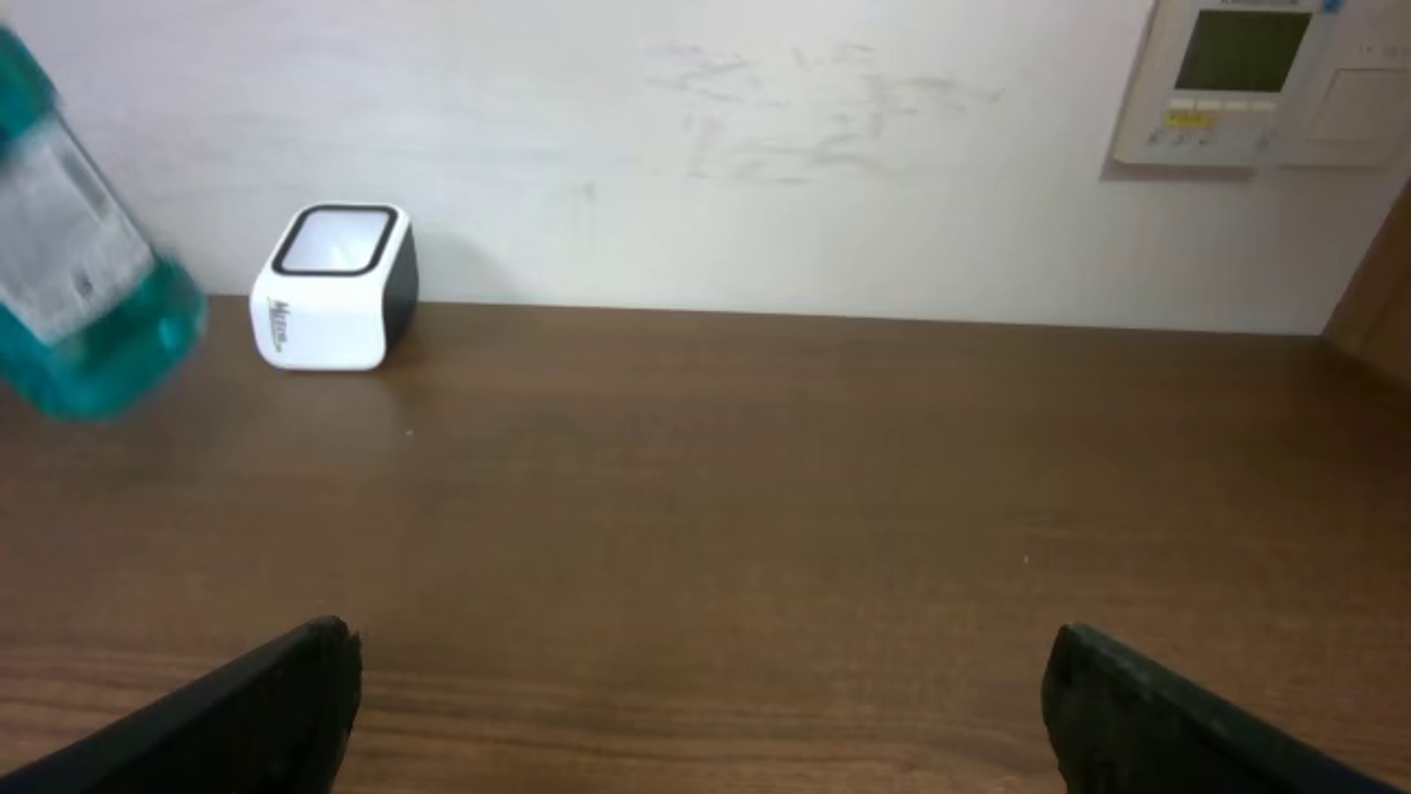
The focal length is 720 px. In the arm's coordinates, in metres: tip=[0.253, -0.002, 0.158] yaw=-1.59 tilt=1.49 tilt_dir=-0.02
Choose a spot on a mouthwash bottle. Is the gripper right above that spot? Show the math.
Mouthwash bottle: pixel (100, 298)
Where the gripper would land: below the picture
Gap right in the picture ≈ -0.230 m
Gap up in the picture ≈ 0.185 m
Picture right, in the arm's axes = (cos(yaw), sin(yaw)) = (cos(-1.59), sin(-1.59)) = (-0.019, -1.000)
Picture up, in the arm's axes = (-sin(yaw), cos(yaw)) = (1.000, -0.019)
Move = gap right * picture right + gap up * picture up = -0.230 * (-0.019, -1.000) + 0.185 * (1.000, -0.019) = (0.189, 0.226) m
Target = tip + move = (0.253, -0.002) + (0.189, 0.226) = (0.442, 0.224) m
Distance to move = sqrt(0.189^2 + 0.226^2) = 0.295 m
Lined up (within 0.02 m)? 0.295 >= 0.02, so no
